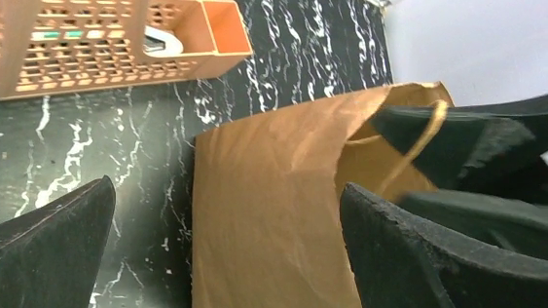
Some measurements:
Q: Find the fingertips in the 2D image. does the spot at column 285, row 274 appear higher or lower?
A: Lower.
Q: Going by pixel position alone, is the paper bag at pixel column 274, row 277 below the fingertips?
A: Yes.
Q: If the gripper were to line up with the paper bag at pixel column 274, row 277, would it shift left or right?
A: Right.
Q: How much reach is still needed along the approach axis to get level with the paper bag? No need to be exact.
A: 2 inches.
